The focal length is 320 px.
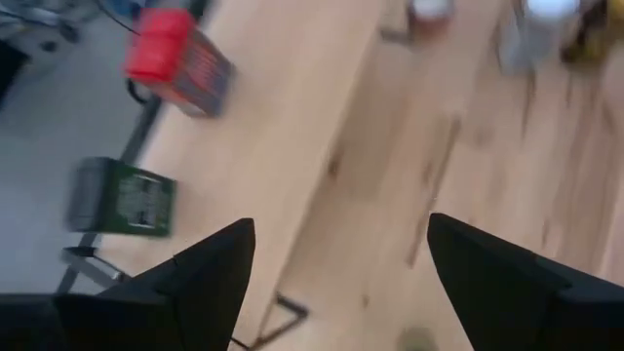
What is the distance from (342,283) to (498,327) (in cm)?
33.0

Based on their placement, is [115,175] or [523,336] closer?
[523,336]

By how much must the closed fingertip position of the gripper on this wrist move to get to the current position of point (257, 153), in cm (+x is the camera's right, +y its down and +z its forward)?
(-6.3, -4.2, 18.8)

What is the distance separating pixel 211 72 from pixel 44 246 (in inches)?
69.23

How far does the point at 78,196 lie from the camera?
0.23 m

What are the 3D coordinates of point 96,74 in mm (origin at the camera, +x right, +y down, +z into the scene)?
(-1176, -559, 1681)

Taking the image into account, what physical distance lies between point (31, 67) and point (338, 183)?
2.31 meters

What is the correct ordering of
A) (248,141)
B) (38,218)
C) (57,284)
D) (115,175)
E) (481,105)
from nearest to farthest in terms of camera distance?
(115,175), (248,141), (481,105), (57,284), (38,218)

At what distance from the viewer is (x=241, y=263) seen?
0.305 feet

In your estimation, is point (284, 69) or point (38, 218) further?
point (38, 218)

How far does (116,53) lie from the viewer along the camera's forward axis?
1.68 meters

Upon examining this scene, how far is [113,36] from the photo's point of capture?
5.634 feet

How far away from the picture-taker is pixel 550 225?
346 mm

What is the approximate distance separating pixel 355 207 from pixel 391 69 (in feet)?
0.66

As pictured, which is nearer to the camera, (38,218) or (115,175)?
(115,175)

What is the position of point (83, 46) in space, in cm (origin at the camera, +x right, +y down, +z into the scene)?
(-130.6, -74.7, 176.4)

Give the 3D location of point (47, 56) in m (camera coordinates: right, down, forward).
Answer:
(-1.565, -0.716, 1.828)

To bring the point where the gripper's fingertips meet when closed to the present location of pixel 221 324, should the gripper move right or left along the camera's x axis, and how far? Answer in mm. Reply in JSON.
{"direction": "left", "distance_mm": 34}

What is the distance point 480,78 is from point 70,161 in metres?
1.87

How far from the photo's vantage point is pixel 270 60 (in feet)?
1.05

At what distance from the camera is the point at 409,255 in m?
0.38

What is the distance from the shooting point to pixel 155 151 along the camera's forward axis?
330 millimetres

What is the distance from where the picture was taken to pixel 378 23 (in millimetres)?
298

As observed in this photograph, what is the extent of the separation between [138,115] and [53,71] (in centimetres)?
75.1

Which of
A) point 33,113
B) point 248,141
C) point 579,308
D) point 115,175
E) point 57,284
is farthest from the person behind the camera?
point 33,113

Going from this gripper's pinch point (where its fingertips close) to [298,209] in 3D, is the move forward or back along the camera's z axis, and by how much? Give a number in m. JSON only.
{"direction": "forward", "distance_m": 0.163}

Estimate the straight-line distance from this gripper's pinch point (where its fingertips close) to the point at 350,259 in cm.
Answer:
29.7
